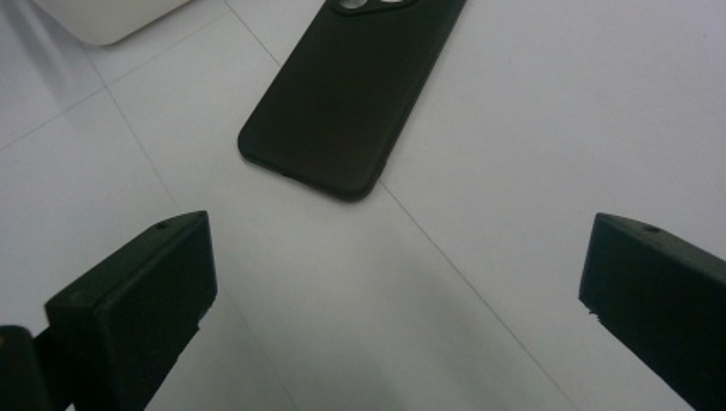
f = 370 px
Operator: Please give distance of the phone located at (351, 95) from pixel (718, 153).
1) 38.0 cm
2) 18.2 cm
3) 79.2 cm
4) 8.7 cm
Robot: 2
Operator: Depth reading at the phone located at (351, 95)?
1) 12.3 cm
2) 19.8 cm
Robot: 2
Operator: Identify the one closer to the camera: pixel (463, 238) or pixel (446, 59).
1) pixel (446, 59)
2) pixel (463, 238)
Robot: 2
